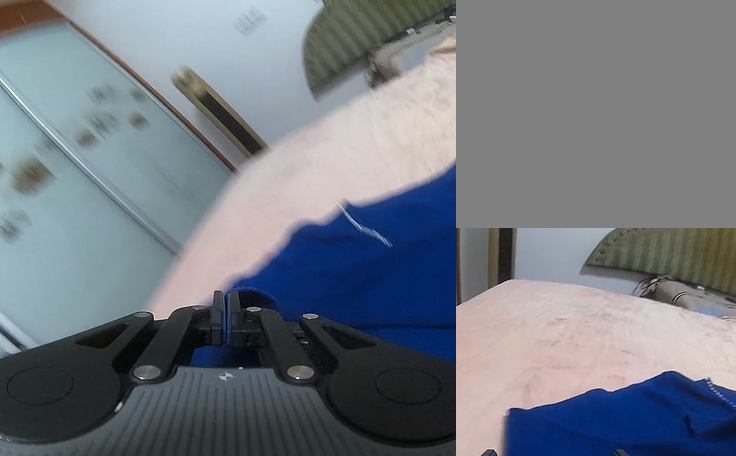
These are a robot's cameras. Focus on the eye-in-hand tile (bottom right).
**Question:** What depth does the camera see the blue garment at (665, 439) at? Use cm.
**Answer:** approximately 25.1 centimetres

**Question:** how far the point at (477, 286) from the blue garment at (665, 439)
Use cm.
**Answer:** approximately 147.1 centimetres

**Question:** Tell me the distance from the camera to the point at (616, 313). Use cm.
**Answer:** approximately 61.0 centimetres

